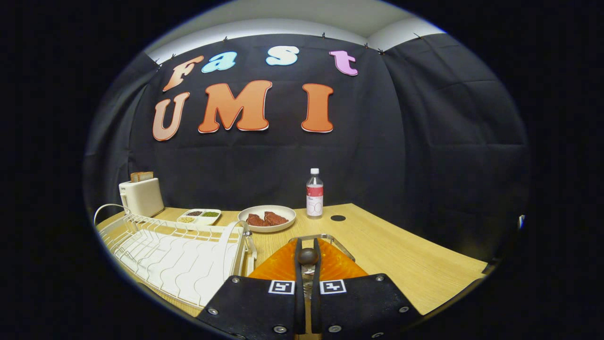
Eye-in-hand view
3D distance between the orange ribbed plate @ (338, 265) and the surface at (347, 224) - 38.9 centimeters
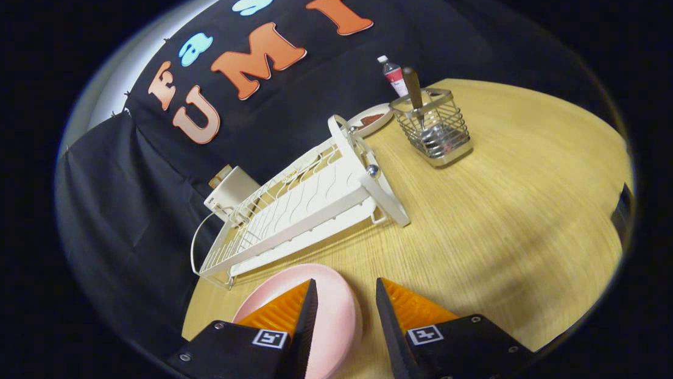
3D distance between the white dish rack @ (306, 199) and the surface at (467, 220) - 33.0 centimeters
